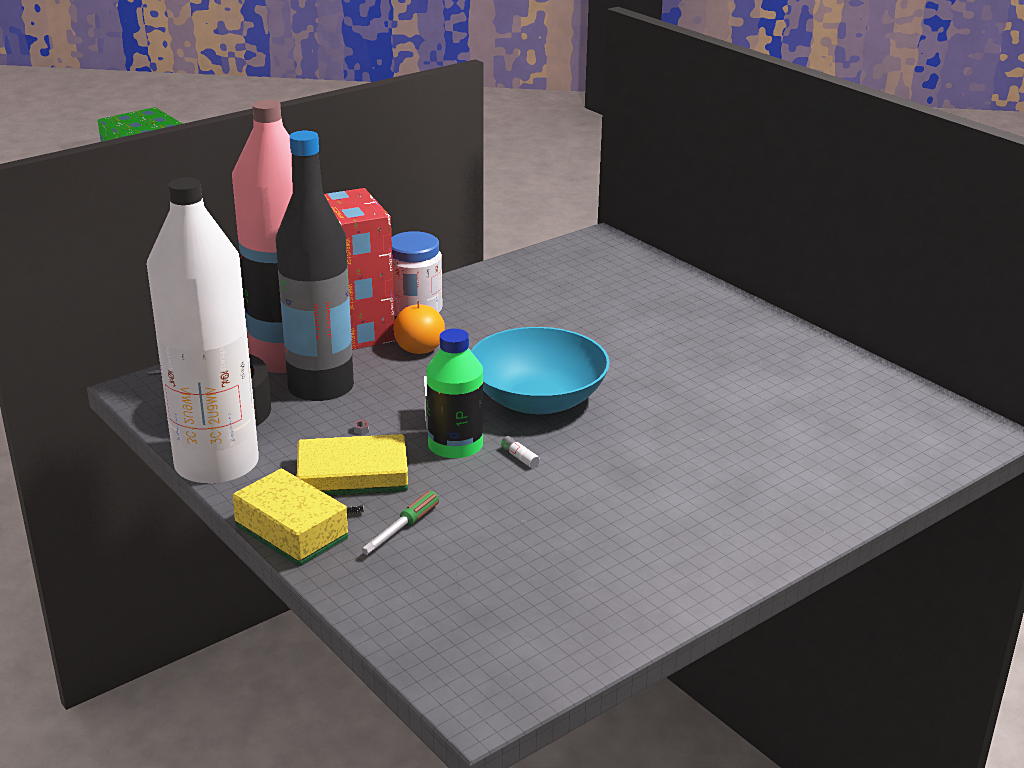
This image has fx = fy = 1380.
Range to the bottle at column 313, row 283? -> I'd say 1.49 metres.
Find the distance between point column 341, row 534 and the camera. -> That's 1.33 metres.
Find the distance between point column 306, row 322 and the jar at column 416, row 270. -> approx 0.22 metres
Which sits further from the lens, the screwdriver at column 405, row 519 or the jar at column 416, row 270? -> The jar is the more distant one.
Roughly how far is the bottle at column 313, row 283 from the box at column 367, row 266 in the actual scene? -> It's about 0.14 metres.
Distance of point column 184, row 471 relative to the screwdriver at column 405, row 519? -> roughly 0.25 metres
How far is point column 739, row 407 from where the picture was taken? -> 1.56 metres, roughly.
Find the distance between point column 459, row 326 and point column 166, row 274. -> That's roughly 0.49 metres.
